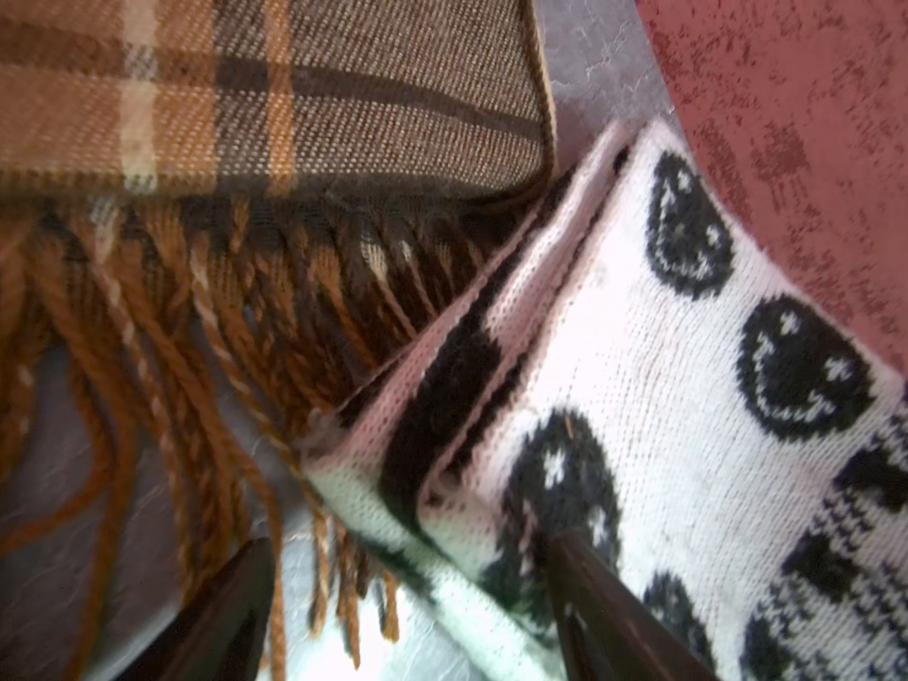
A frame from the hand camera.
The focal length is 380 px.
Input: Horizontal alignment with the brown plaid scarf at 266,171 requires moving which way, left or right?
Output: left
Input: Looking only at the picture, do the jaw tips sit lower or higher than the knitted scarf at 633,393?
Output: lower
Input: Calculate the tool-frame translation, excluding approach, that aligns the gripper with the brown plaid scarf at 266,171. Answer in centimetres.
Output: left by 3.9; up by 7.9
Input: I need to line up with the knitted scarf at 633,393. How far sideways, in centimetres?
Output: right by 8.3
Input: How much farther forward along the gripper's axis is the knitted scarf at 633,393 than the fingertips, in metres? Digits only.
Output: 0.057
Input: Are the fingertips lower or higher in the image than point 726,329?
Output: lower
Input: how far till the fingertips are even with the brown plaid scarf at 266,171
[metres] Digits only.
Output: 0.047
